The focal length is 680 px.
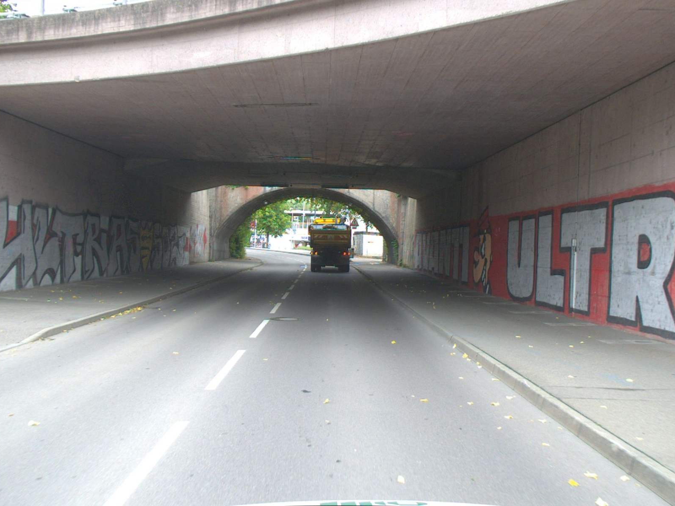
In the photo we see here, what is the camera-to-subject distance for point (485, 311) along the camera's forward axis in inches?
665

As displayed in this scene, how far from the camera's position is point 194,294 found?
73.2 ft

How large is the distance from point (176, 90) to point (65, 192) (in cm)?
904

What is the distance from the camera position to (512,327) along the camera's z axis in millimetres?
13483

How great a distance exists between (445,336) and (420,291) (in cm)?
1229

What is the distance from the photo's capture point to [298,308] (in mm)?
17904

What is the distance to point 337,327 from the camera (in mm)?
13949

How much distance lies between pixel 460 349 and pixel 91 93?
9.34 m

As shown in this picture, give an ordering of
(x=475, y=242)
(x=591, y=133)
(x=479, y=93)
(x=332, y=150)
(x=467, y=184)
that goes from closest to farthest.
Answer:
(x=479, y=93), (x=591, y=133), (x=332, y=150), (x=475, y=242), (x=467, y=184)

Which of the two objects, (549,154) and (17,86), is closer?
(17,86)

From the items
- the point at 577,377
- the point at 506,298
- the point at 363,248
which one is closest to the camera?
the point at 577,377

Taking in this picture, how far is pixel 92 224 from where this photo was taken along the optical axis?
24.1 metres

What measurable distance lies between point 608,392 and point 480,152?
16809 mm

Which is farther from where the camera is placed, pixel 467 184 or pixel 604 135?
pixel 467 184

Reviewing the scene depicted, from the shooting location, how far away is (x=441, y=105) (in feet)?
49.9

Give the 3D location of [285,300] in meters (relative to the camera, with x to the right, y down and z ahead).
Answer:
(-1.58, 1.37, 20.84)

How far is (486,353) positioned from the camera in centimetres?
990

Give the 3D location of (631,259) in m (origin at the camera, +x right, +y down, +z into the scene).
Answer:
(5.53, 0.12, 12.82)

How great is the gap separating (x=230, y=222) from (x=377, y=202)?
38.2ft

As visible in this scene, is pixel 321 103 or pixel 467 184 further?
pixel 467 184

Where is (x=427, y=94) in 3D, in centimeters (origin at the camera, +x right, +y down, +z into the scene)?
(187, -313, 1410)

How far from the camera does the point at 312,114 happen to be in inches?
655

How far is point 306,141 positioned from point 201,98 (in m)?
6.80
